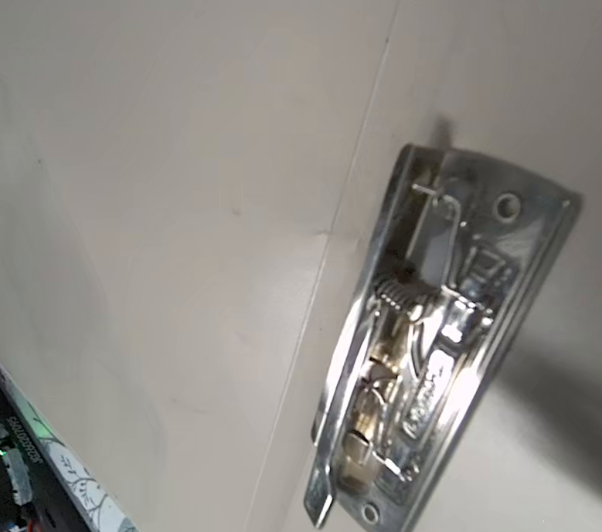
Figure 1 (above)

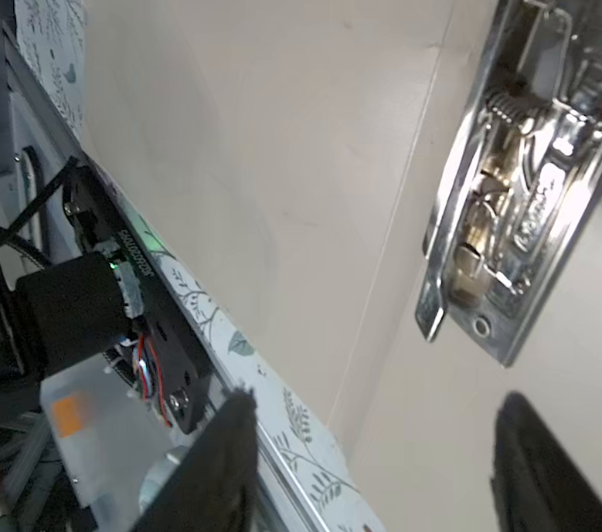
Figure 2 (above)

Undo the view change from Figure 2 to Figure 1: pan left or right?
left
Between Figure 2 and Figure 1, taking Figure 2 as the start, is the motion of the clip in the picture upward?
no
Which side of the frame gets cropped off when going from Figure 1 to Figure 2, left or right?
right
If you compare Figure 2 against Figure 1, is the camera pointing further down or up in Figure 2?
down
